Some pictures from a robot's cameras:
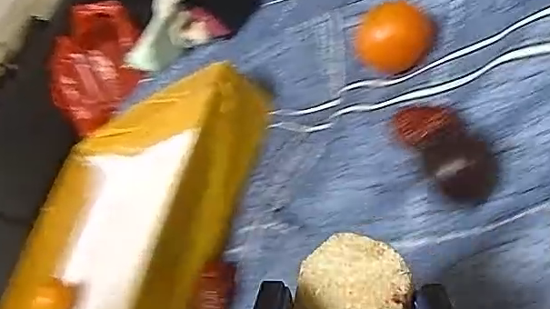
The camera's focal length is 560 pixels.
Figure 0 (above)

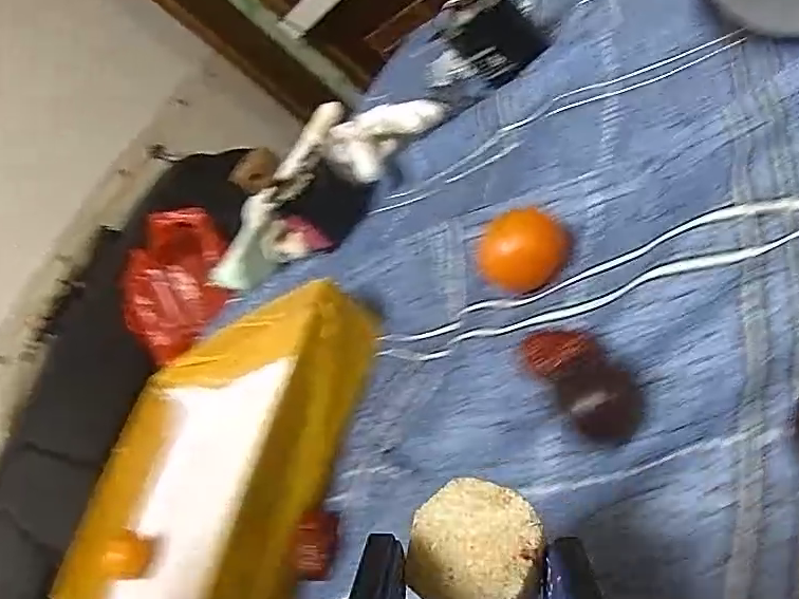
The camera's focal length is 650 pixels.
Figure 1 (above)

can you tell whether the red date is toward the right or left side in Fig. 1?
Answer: right
